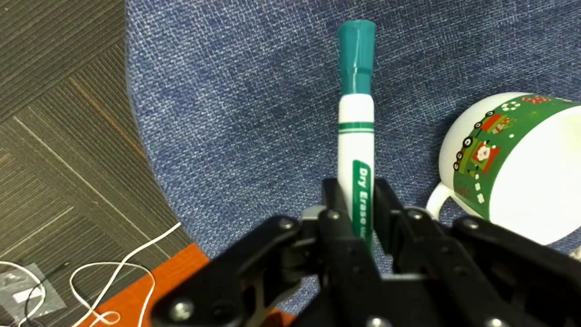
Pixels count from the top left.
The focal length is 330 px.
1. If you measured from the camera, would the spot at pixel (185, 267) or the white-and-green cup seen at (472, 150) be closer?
the white-and-green cup seen at (472, 150)
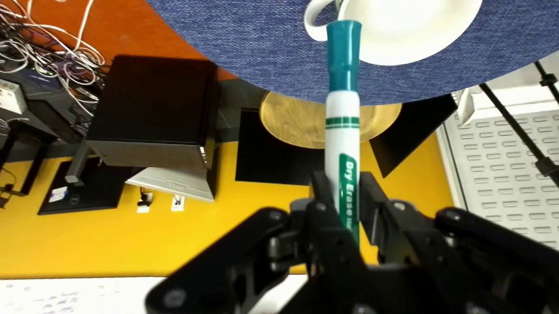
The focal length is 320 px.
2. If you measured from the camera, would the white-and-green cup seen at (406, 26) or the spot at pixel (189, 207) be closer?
the white-and-green cup seen at (406, 26)
